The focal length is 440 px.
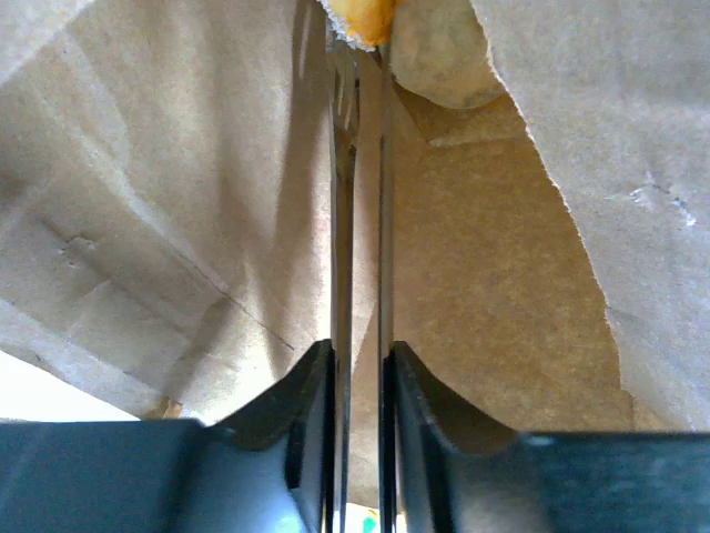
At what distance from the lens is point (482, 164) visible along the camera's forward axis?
253 mm

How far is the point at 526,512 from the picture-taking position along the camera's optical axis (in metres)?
0.04

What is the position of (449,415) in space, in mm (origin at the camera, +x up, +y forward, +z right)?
(-27, 82, 16)

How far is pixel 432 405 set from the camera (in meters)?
0.09

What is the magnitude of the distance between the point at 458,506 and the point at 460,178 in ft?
0.72

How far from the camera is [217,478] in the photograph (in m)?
0.04

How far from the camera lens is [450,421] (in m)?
0.08

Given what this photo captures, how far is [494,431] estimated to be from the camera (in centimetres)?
7.3

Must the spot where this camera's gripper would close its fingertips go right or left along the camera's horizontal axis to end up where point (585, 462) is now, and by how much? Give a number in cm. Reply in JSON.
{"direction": "right", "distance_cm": 1.8}

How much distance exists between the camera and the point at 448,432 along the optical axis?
0.237ft

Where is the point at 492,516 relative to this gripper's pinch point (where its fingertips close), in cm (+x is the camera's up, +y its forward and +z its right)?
(-0.9, -10.1, 1.6)

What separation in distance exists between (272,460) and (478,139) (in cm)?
25.3

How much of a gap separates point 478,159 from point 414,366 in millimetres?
179

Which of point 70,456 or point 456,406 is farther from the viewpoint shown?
point 456,406

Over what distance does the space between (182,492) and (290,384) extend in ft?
0.22

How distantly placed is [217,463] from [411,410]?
5.9cm

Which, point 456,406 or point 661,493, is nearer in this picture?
point 661,493

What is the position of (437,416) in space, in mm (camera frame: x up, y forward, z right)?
(-27, 81, 14)

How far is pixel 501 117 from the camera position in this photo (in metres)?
0.26

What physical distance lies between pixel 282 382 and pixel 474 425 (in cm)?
4.5

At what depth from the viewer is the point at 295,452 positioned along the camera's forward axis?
2.56 inches

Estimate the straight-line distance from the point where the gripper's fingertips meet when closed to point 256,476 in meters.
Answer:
0.10

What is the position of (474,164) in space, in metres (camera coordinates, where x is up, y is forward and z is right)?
(0.064, 0.256, 0.065)

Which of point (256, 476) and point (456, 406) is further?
point (456, 406)
